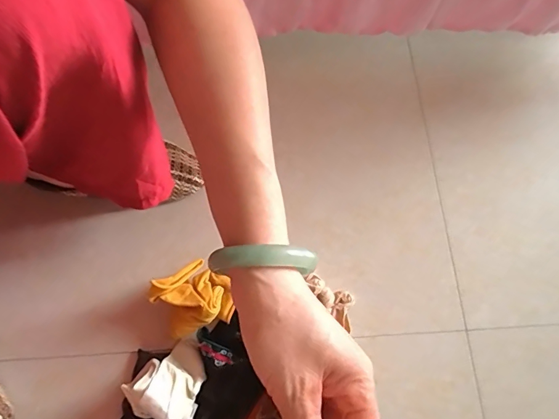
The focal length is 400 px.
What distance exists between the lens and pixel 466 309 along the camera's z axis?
1.610 ft

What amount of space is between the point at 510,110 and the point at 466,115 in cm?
6.5

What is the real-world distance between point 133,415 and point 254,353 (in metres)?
0.29

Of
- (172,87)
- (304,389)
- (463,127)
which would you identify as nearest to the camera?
(304,389)

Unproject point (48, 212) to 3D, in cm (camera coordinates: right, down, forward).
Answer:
(-30.8, 0.5, 53.8)

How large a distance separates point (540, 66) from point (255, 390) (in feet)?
2.04

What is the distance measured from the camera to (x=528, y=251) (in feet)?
1.65

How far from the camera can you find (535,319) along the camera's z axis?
18.88 inches

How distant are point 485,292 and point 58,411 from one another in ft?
1.73

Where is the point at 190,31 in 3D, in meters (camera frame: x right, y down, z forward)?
(-0.057, -0.114, 0.257)

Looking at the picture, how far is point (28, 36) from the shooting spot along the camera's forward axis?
6.84 inches

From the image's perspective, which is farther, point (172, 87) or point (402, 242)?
point (402, 242)

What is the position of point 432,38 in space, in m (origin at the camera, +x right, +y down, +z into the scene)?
(0.233, -0.260, 0.605)

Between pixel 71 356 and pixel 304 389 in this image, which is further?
pixel 71 356

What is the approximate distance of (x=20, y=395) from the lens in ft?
1.53

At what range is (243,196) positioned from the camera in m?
0.23

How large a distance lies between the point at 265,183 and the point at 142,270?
0.33m

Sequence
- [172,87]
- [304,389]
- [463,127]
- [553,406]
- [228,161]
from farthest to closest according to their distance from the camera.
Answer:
[463,127] > [553,406] > [172,87] > [228,161] > [304,389]

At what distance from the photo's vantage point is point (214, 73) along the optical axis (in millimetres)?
252

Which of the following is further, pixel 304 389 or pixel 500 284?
pixel 500 284

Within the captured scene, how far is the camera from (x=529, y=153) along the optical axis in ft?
1.78

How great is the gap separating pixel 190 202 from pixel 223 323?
177 millimetres

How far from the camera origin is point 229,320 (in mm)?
472
